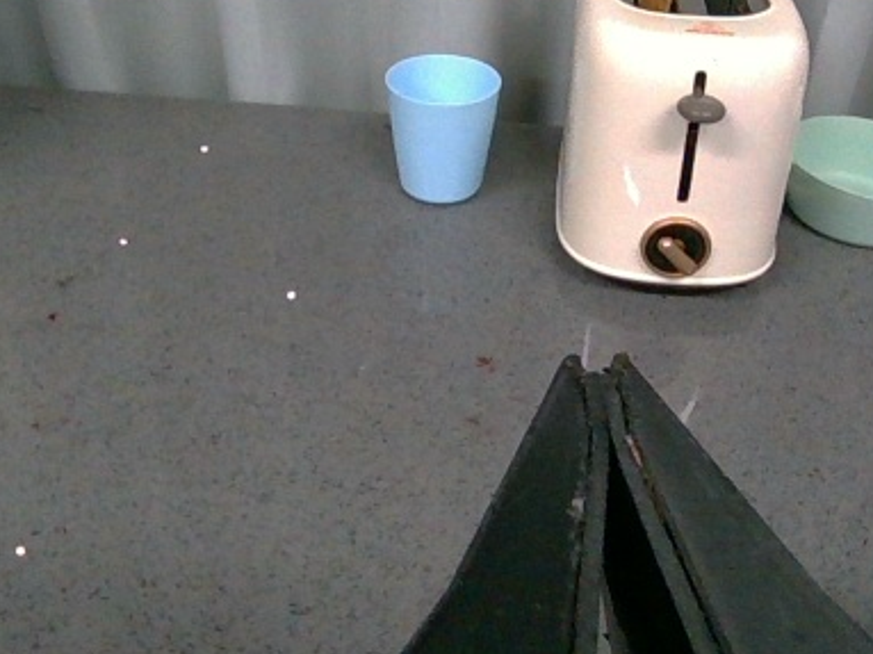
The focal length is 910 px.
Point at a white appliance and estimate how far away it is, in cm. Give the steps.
Pixel: (687, 94)
Endpoints: (571, 98), (797, 122)
Size in the image = sqrt((797 - 571)^2 + (122 - 98)^2) = 227 px
Actual size: about 12.4 cm
Distance = focal length * actual size / size in the image = 910 * 12.4 / 227 = 49.7 cm
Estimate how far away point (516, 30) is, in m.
0.739
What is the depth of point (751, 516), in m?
0.074
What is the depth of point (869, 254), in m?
0.607
